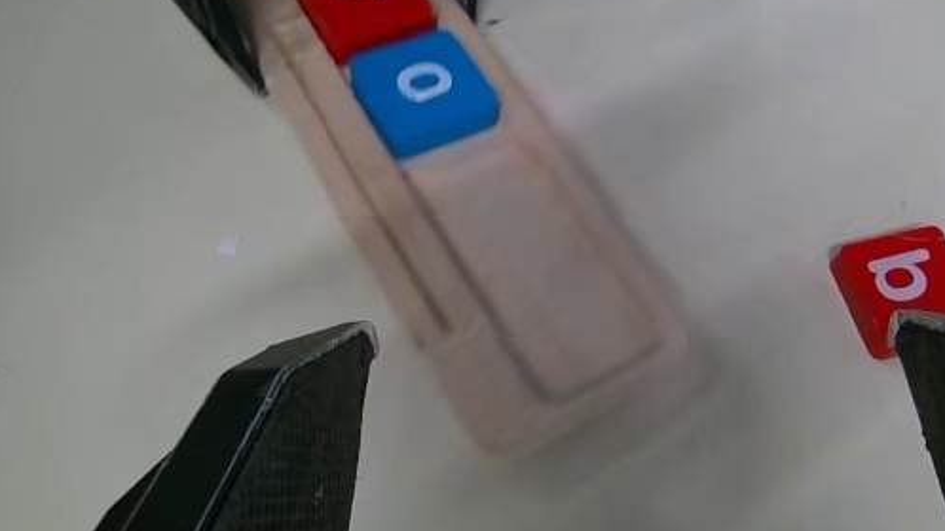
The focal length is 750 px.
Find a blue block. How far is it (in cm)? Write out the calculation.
Location: (424, 93)
Edge pixels: (366, 113), (478, 72)
Size in the image = √((478 - 366)² + (113 - 72)²) = 119 px
True size ≈ 3.4 cm
Depth = focal length · true size / size in the image = 750 · 3.4 / 119 = 21.4 cm
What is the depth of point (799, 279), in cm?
20.5
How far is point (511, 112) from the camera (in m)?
0.218
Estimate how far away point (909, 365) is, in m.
0.099
